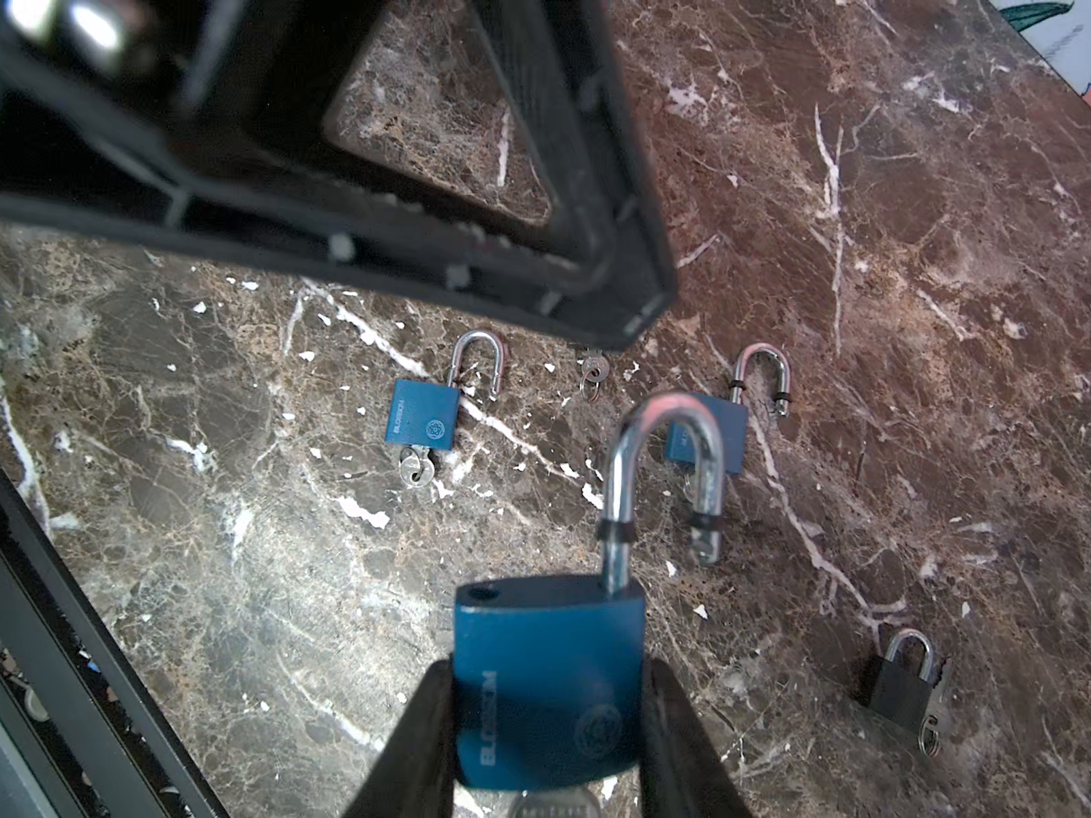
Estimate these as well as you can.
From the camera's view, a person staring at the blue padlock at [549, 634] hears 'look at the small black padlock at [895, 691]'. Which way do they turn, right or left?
right
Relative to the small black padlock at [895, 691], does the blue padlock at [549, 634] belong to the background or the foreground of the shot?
the foreground
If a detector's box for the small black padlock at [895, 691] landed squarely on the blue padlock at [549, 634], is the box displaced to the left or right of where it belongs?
left
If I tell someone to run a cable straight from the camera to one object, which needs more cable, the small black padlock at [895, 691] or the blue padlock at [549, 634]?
the small black padlock
